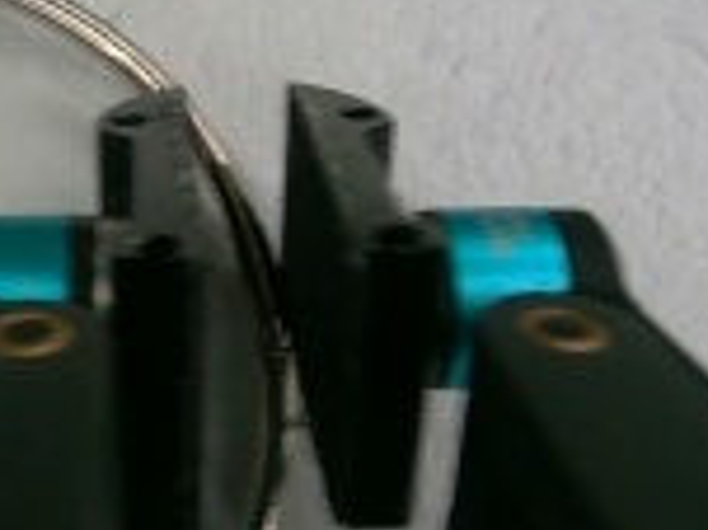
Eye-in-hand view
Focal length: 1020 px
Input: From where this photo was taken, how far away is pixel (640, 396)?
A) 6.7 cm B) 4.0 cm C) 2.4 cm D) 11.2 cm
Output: A
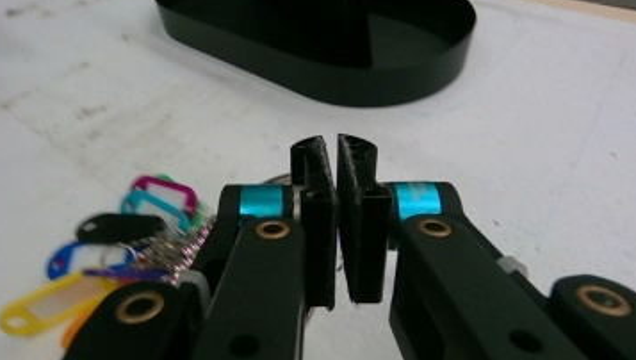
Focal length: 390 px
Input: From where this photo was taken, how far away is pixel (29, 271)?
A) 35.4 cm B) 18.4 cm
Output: B
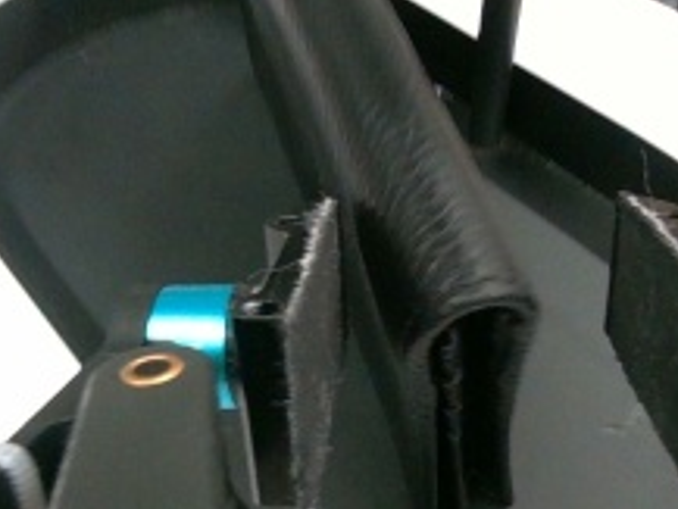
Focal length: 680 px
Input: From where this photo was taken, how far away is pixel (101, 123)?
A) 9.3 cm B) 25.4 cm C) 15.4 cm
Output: B
